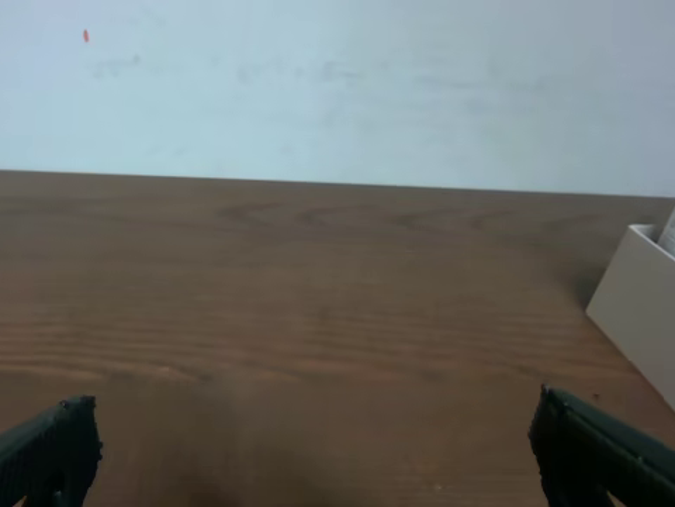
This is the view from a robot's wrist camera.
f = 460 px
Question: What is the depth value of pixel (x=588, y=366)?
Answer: Roughly 37.1 cm.

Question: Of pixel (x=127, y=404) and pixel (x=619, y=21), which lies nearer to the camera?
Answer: Pixel (x=127, y=404).

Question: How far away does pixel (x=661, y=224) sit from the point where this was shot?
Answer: Estimated at 62.0 cm.

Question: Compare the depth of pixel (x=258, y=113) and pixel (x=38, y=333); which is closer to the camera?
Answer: Pixel (x=38, y=333), it seems.

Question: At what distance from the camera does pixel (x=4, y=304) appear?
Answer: It's 35.3 cm away.

